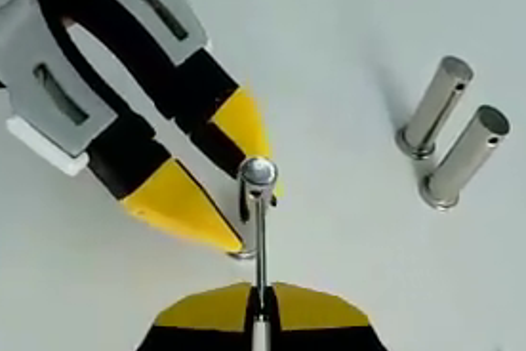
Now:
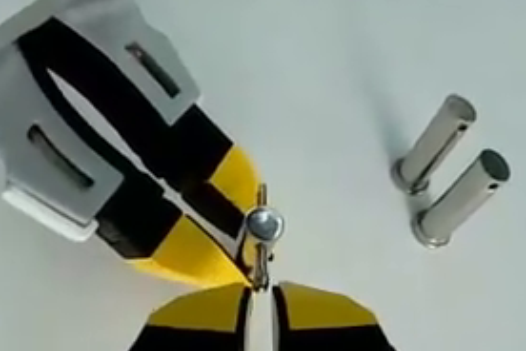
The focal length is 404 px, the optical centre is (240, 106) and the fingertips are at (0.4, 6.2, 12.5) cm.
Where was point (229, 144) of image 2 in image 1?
[234, 86]
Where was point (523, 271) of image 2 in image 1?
out of view
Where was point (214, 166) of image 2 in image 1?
[217, 106]
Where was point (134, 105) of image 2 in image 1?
[143, 47]
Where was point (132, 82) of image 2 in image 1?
[143, 26]
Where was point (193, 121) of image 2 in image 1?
[199, 62]
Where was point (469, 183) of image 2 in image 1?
[470, 140]
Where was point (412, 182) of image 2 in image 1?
[417, 146]
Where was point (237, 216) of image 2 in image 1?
[237, 157]
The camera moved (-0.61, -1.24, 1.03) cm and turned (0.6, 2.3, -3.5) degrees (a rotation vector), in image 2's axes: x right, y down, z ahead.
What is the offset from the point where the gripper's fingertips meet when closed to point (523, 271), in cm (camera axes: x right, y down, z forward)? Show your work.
In image 1: out of view, so can't triangulate
Depth by eye ~ 19.1 cm
Right of the camera ~ 17.7 cm
Down from the camera ~ 10.3 cm
Offset = (right, down, depth) - fingertips = (17.7, 10.3, 19.1) - (0.4, 6.2, 12.5) = (17.3, 4.1, 6.6) cm
Between the fingers? no
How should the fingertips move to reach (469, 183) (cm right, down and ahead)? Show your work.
In image 1: (470, 140)
Lens distortion: too large to triangulate
Depth by eye ~ 16.9 cm
Right of the camera ~ 11.0 cm
Down from the camera ~ 3.7 cm
Offset = (right, down, depth) - fingertips = (11.0, 3.7, 16.9) - (0.4, 6.2, 12.5) = (10.6, -2.5, 4.4) cm
Between the fingers? no
